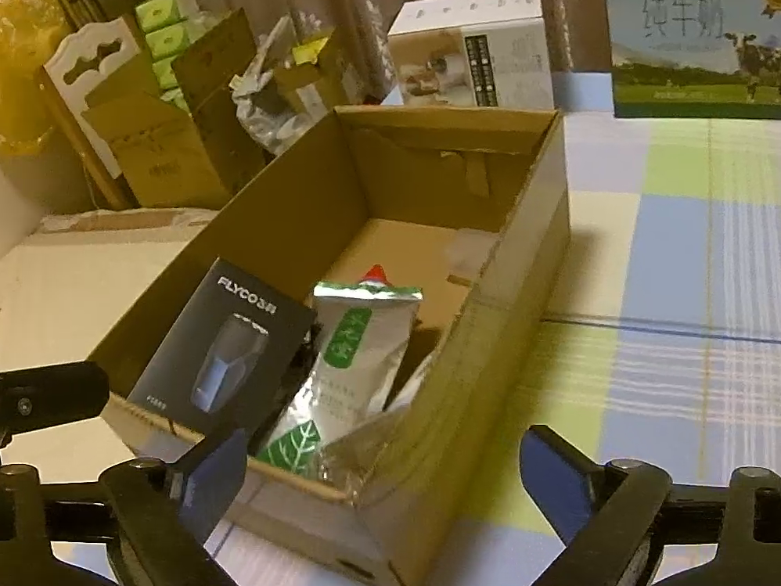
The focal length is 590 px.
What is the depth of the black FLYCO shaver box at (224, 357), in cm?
38.0
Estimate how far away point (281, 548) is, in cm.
34.1
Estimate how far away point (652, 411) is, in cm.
35.3
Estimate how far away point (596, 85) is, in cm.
68.7
